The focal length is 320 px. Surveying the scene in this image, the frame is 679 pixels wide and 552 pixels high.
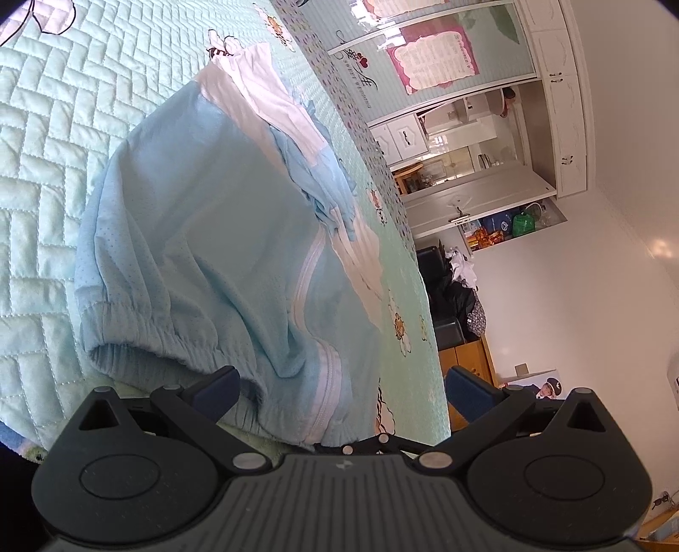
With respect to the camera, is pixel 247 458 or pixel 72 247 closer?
pixel 247 458

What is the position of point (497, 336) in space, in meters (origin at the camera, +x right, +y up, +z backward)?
(1.139, -0.302, -2.137)

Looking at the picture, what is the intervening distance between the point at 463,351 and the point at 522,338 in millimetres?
741

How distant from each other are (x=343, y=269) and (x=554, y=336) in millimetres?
2118

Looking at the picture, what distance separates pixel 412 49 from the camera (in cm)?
178.5

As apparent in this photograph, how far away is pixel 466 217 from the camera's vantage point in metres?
2.73

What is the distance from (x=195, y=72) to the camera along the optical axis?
230 millimetres

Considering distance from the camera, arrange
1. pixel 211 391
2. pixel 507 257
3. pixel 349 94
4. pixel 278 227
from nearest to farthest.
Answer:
pixel 211 391
pixel 278 227
pixel 349 94
pixel 507 257

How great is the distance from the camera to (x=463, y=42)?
66.51 inches

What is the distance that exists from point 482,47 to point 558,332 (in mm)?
2209

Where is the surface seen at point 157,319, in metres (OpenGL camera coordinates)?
(-0.094, -0.013, -0.141)

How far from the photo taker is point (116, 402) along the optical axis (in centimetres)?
7.2

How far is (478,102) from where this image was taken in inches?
95.60

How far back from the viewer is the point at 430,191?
3362 millimetres

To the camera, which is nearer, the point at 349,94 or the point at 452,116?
the point at 349,94

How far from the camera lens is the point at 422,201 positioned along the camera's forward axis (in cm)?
327.6

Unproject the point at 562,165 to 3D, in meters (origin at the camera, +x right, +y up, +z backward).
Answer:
(2.103, 1.235, -2.326)

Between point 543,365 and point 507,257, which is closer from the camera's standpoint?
point 543,365

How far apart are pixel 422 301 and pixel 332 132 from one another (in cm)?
64.3

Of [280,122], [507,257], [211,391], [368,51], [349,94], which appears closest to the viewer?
[211,391]

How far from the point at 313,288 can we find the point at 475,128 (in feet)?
11.07

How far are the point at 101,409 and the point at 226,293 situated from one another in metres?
0.14

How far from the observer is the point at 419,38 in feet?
5.62
